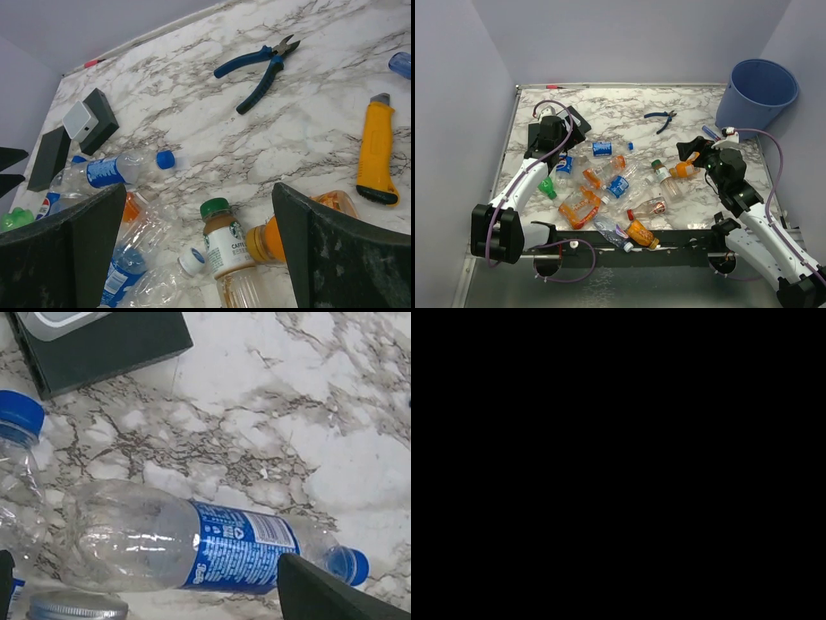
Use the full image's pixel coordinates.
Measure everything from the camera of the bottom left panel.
lens-to-blue-labelled bottle at [195, 546] distance - 24.2 cm
pixel [170, 584] z distance from camera - 24.7 cm
pixel [57, 487] camera depth - 26.2 cm
nearest pick (pixel [238, 591], pixel [401, 346]) - pixel [238, 591]
pixel [193, 372] farther than pixel [240, 570] by - 6.0 cm
